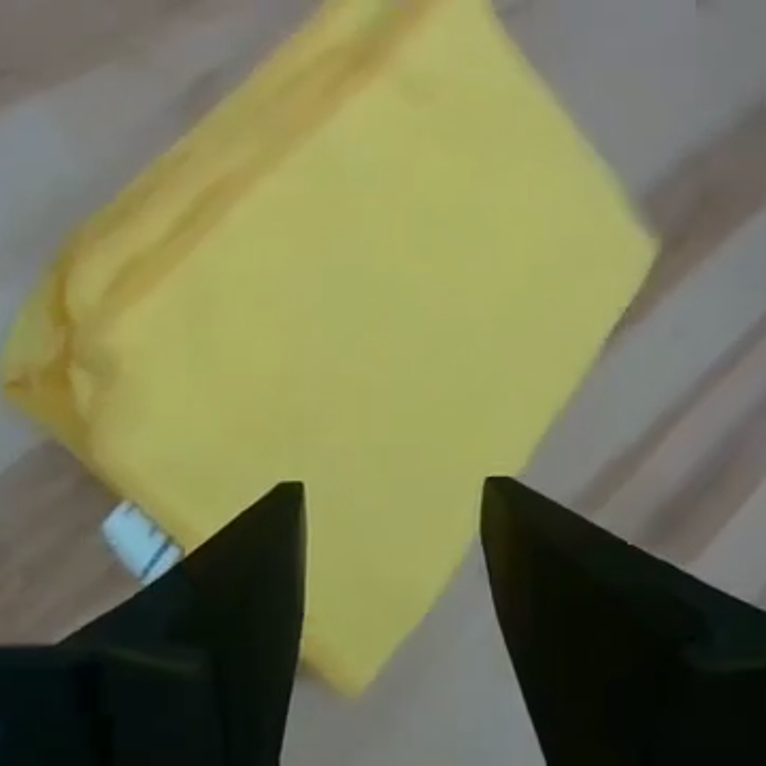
The approach-axis offset between the TCP and the small white tag @ 137,539 is 77 mm.
To bring the tool in line with the small white tag @ 137,539, nudge it left.
